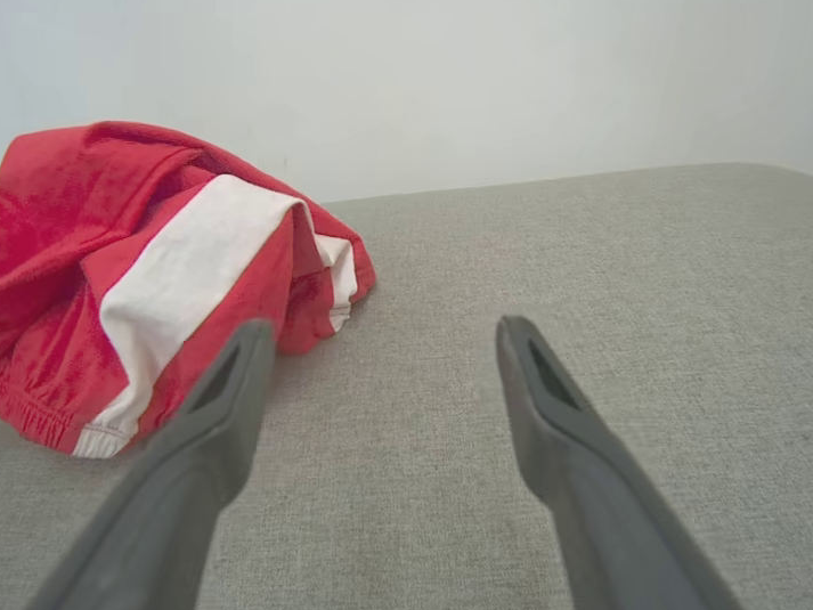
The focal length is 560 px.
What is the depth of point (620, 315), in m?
0.299
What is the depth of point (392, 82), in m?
0.593
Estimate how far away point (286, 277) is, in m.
0.232
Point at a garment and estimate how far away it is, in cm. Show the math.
Location: (141, 246)
Edge pixels: (58, 450), (226, 153)
Size in the image = sqrt((226 - 58)^2 + (450 - 153)^2) = 341 px
Physical size ≈ 14.9 cm
Depth = focal length * physical size / size in the image = 560 * 14.9 / 341 = 24.5 cm
